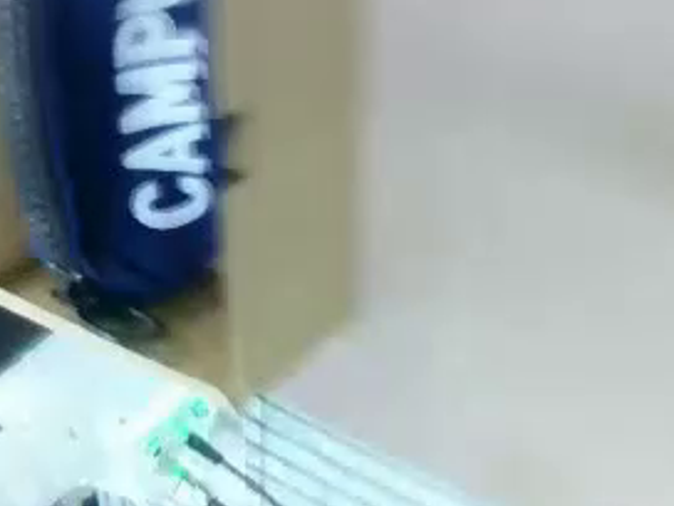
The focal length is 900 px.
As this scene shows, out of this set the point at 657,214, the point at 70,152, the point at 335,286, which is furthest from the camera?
the point at 335,286

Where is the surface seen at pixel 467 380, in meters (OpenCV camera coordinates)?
(0.060, 0.058, 0.403)

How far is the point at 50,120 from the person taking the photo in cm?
35.2

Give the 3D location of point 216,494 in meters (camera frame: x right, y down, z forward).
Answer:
(-0.109, 0.220, 0.784)

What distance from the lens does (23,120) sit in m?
0.348

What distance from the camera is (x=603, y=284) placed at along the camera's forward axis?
13.41 inches

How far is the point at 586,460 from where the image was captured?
38.3 cm

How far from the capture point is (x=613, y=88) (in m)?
0.304

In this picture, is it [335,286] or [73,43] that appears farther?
[335,286]

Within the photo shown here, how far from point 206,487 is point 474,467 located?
0.408 metres

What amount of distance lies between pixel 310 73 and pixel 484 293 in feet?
0.389

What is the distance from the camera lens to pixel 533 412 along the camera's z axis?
0.388 metres

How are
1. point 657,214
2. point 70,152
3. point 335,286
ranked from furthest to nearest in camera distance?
point 335,286, point 70,152, point 657,214

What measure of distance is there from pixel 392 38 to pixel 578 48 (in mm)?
77

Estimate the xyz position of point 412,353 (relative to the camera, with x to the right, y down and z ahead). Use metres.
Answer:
(0.036, 0.047, 0.416)

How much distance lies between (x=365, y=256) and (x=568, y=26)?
0.489 feet

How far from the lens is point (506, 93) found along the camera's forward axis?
32.9 centimetres

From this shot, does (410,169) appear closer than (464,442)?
Yes

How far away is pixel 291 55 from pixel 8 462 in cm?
43.5

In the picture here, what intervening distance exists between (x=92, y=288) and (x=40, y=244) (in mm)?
32

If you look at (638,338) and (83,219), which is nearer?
(638,338)

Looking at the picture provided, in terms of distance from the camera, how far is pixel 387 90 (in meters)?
0.360

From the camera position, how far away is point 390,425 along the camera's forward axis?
17.59 inches
